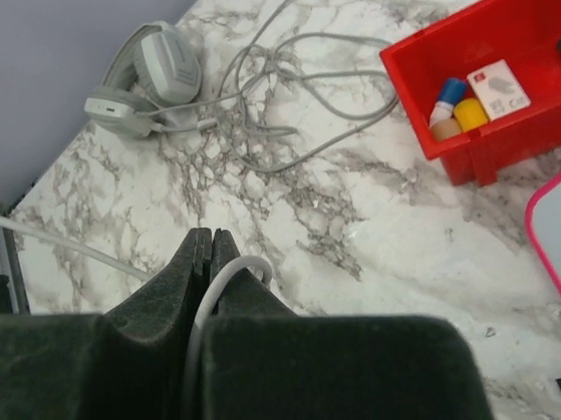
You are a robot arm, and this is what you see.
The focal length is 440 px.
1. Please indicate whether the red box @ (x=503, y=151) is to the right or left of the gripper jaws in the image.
right
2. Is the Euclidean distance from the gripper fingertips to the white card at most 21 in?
yep
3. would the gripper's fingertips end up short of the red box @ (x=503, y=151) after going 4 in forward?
yep
